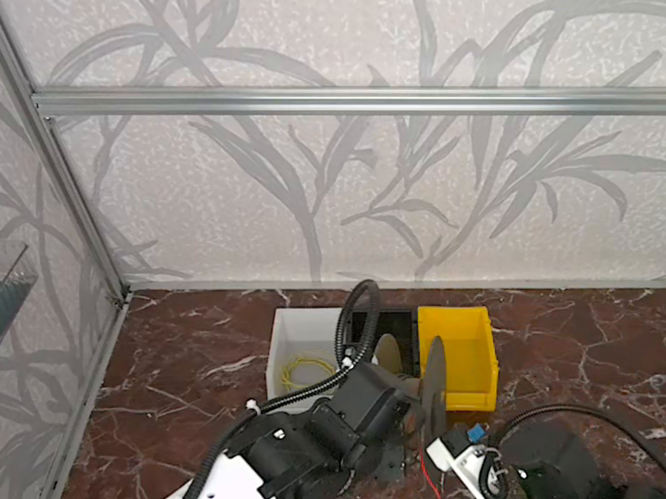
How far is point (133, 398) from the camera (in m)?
1.078
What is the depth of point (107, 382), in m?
1.101
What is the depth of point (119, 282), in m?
1.248
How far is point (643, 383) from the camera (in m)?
1.098
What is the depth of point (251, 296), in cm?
122.8
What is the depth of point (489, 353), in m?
1.041
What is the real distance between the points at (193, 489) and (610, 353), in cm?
85.9
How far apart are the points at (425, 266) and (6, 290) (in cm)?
73.0
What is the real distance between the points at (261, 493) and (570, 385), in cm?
73.0
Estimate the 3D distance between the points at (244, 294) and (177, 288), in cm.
14.0
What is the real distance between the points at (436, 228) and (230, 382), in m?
0.466
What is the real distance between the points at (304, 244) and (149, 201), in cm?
28.3
